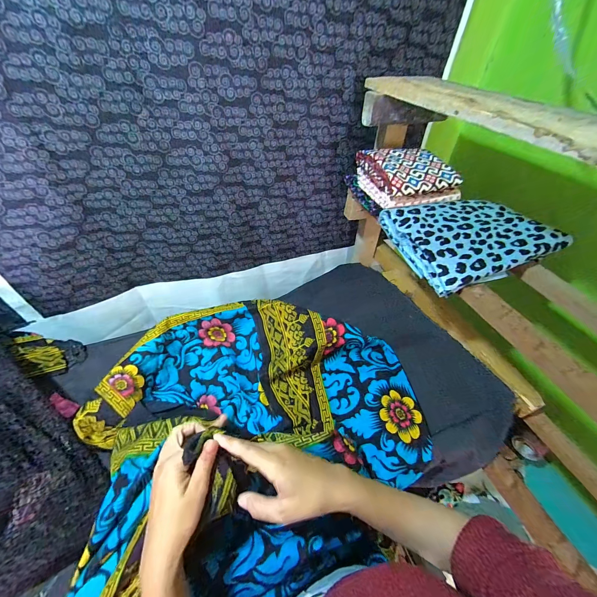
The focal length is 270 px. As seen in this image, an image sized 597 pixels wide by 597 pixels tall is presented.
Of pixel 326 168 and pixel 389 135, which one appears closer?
pixel 389 135

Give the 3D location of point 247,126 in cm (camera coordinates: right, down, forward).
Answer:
(-10.9, -36.7, 57.3)

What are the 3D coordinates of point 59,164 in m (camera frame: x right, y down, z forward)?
(-0.456, -0.256, 0.512)

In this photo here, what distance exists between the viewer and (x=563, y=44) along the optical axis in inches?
15.37

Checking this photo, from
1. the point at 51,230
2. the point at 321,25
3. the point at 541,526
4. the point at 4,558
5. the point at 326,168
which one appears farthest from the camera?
the point at 326,168

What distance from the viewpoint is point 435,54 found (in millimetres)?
600

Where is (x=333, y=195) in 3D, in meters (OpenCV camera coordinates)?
(0.101, -0.295, 0.770)

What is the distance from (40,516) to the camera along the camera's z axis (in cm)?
35.3

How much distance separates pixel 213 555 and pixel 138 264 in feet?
2.120

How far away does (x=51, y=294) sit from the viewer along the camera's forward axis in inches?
25.18

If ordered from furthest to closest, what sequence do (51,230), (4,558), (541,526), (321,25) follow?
(51,230) > (321,25) > (541,526) > (4,558)

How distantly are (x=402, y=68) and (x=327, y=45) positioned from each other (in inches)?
7.50

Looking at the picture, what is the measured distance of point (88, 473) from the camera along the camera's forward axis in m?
0.403

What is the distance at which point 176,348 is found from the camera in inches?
22.75

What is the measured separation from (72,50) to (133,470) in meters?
0.636

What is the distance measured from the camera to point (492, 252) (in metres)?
0.461

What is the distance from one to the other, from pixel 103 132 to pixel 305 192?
447 mm

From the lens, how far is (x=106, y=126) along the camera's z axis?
0.499 m

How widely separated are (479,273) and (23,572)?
730 millimetres

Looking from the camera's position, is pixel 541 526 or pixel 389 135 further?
pixel 389 135

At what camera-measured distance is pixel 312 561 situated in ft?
1.180

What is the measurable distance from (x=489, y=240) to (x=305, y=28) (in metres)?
0.518

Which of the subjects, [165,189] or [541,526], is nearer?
[541,526]
